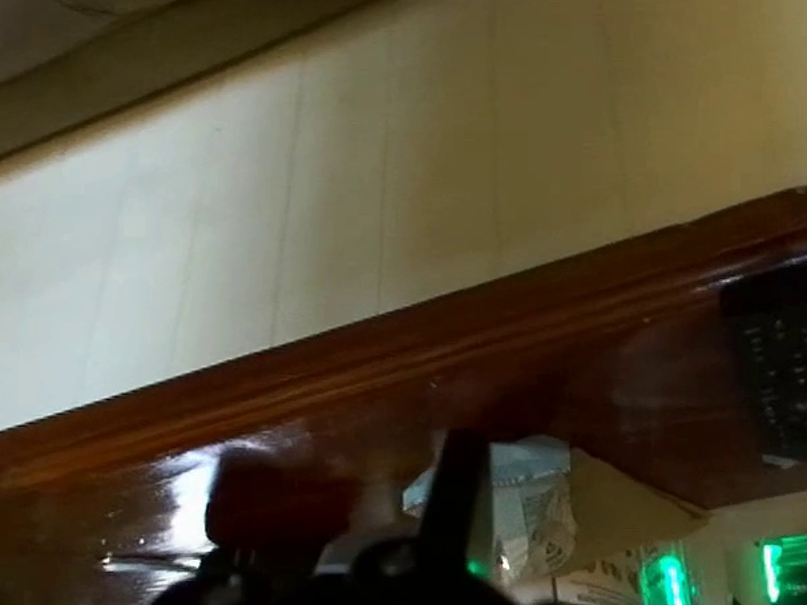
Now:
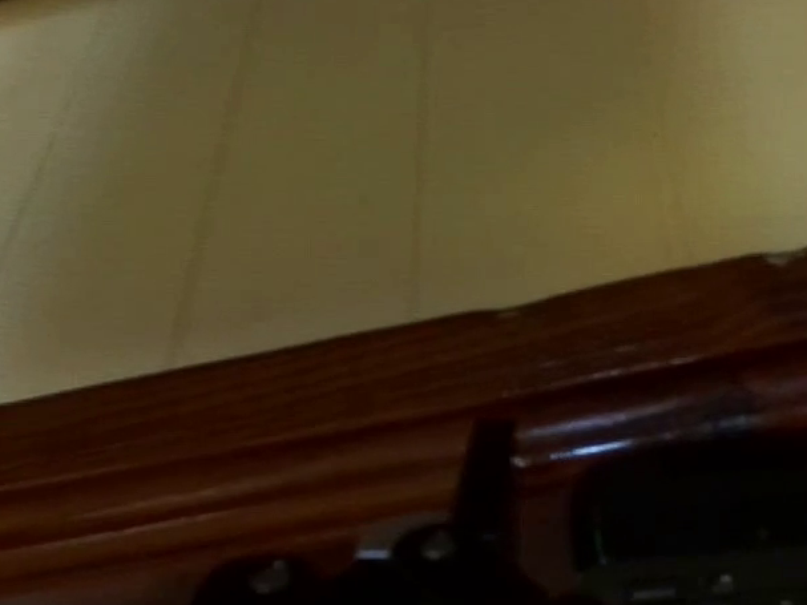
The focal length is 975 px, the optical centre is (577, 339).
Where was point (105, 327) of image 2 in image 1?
[456, 243]
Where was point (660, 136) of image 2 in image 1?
[758, 92]
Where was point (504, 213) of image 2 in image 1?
[670, 152]
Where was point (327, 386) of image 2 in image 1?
[615, 264]
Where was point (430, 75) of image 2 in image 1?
[612, 62]
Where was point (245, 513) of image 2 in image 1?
[588, 320]
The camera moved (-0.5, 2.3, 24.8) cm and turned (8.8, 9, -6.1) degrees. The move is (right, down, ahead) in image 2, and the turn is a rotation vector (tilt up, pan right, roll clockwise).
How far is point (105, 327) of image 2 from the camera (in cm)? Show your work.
Match in image 1: (456, 243)
Lens distortion: small
Corrected for the turn = (456, 243) rotated by (-8.8, -9, 6.1) degrees = (300, 371)
Shift in x = 300 − 105 = 195 px
Pixels from centre = 300 − 577 = -277 px
Depth = (focal length × move right − pixels from centre × move ahead) ÷ shift = (975 × (-0.5) − (-277) × 24.8) ÷ 195 = (-487.5 − (-6869.6)) ÷ 195 = 6382.1 ÷ 195 = 32.7 cm
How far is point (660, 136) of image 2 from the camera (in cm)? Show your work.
Match in image 1: (758, 92)
Lens distortion: small
Corrected for the turn = (758, 92) rotated by (-8.8, -9, 6.1) degrees = (617, 261)
Shift in y = 261 − 136 = 125 px
Pixels from centre = 261 − 339 = -78 px
Depth = (focal length × move down − pixels from centre × move ahead) ÷ shift = (975 × 2.3 − (-78) × 24.8) ÷ 125 = (2242.5 − (-1934.4)) ÷ 125 = 4176.9 ÷ 125 = 33.4 cm
